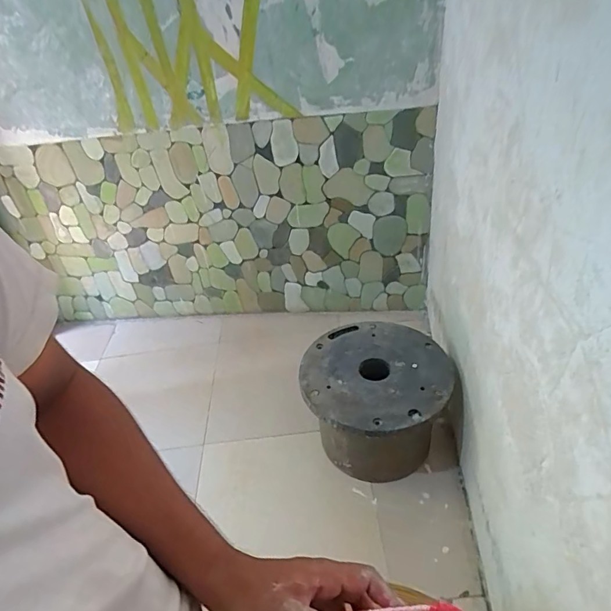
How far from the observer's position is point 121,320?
2369 mm

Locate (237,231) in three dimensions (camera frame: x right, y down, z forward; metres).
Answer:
(-0.315, -0.344, 2.026)

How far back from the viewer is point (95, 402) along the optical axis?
379 millimetres

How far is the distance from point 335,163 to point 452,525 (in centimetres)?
138.7

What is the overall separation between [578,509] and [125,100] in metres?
1.847

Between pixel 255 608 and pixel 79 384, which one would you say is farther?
pixel 79 384

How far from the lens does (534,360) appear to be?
0.822m

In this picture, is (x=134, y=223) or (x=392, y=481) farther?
(x=134, y=223)

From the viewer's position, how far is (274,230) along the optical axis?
202.4 cm

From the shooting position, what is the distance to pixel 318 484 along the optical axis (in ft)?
5.097

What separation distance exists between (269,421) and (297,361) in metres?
0.336

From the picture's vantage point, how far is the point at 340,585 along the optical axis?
34.2cm

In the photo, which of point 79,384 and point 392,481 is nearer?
point 79,384

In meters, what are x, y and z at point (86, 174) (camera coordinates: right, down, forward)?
(-0.954, -0.572, 1.902)

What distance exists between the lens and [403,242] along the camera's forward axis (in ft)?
6.713

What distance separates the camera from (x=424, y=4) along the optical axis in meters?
1.376

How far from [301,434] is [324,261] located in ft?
2.833

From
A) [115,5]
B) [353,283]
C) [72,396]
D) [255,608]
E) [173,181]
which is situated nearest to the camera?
[255,608]

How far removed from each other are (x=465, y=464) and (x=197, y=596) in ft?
4.031

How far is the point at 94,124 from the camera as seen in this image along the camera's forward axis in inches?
68.15

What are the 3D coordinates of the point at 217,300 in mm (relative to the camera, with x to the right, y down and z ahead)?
(-460, -26, 2276)

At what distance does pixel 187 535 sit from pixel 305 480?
4.307ft

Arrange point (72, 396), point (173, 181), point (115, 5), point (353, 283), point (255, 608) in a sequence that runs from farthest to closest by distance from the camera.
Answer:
point (353, 283)
point (173, 181)
point (115, 5)
point (72, 396)
point (255, 608)
